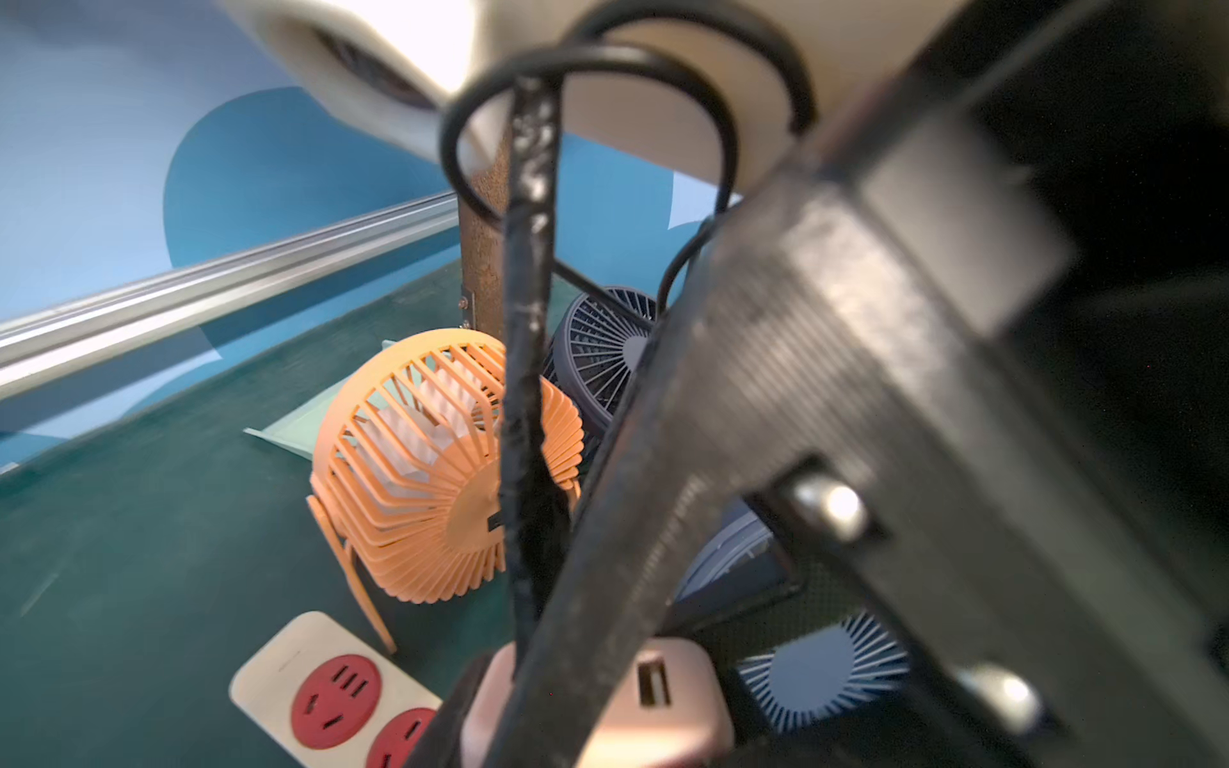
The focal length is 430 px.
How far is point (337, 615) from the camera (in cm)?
23.3
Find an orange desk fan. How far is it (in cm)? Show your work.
Position in the image: (403, 505)
Edge pixels: (405, 339), (406, 600)
Apparent span = √((406 - 405)² + (600 - 339)²) = 261 px
Real span ≈ 10.7 cm
Depth = focal length × real span / apparent span = 430 × 10.7 / 261 = 17.6 cm
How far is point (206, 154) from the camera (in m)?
0.322
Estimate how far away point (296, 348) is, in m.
0.373
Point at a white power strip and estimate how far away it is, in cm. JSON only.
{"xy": [266, 683], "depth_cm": 20.4}
